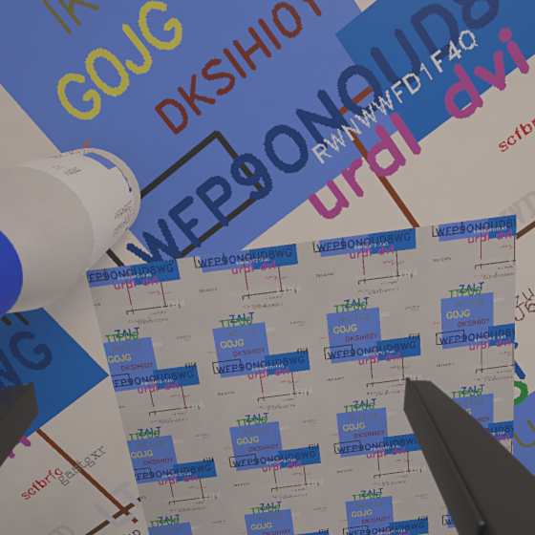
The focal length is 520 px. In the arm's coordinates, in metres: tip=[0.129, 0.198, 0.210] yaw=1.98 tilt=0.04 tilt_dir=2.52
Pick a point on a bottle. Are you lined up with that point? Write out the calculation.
Bottle: pixel (59, 222)
Where the gripper would land: (237, 226)
Error right in the image ≈ -0.048 m
Error up in the image ≈ 0.023 m
Image right, in the arm's axes = (cos(yaw), sin(yaw)) = (cos(1.98), sin(1.98)) = (-0.398, 0.917)
Image up, in the arm's axes = (-sin(yaw), cos(yaw)) = (-0.917, -0.398)
Move = error right × image right + error up × image up = -0.048 × (-0.398, 0.917) + 0.023 × (-0.917, -0.398) = (-0.002, -0.053) m
Target = tip + move = (0.129, 0.198) + (-0.002, -0.053) = (0.127, 0.145) m
Distance to move = √((-0.002)² + (-0.053)²) = 0.053 m
Lined up (within 0.02 m)? 0.053 ≥ 0.02, so no
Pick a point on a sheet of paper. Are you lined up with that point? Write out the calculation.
Sheet of paper: pixel (307, 375)
Where the gripper would land: (237, 226)
Error right in the image ≈ 0.034 m
Error up in the image ≈ -0.081 m
Image right, in the arm's axes = (cos(yaw), sin(yaw)) = (cos(1.98), sin(1.98)) = (-0.398, 0.917)
Image up, in the arm's axes = (-sin(yaw), cos(yaw)) = (-0.917, -0.398)
Move = error right × image right + error up × image up = 0.034 × (-0.398, 0.917) + (-0.081) × (-0.917, -0.398) = (0.061, 0.063) m
Target = tip + move = (0.129, 0.198) + (0.061, 0.063) = (0.190, 0.261) m
Distance to move = √(0.061² + 0.063²) = 0.088 m
Lined up (within 0.02 m)? 0.088 ≥ 0.02, so no
